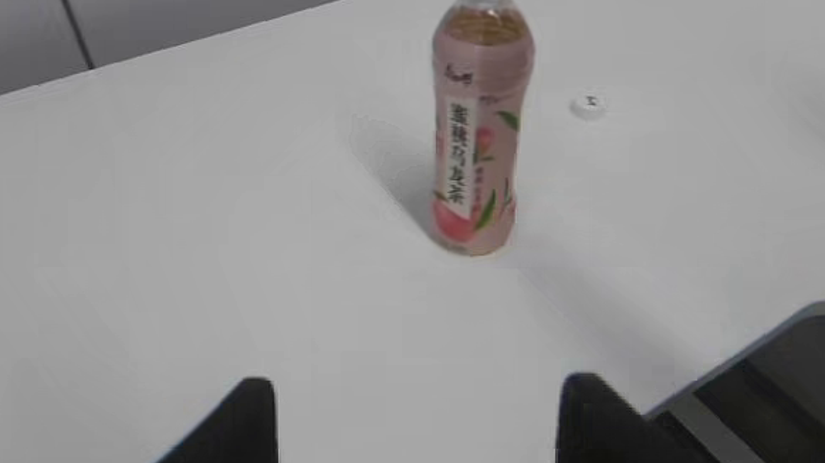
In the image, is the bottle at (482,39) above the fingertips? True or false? True.
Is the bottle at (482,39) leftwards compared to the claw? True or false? False.
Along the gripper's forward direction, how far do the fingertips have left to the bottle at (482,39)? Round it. 30 centimetres in the pointing direction.
